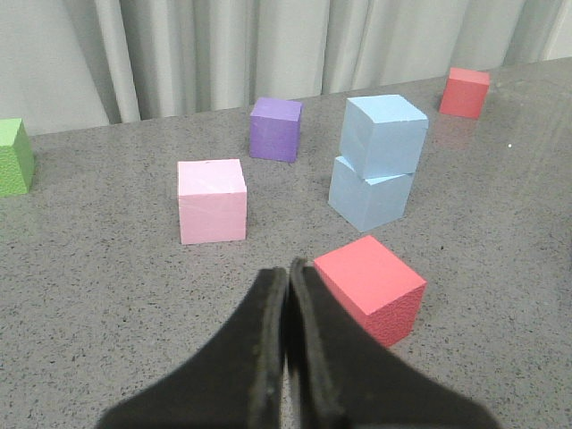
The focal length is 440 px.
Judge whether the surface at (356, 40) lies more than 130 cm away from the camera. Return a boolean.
false

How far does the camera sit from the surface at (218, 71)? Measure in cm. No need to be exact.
67 cm

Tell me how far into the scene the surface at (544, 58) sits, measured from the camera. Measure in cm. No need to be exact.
103 cm

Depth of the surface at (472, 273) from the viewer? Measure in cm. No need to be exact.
42 cm

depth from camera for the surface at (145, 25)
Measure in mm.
599 mm

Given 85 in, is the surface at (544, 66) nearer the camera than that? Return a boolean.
true

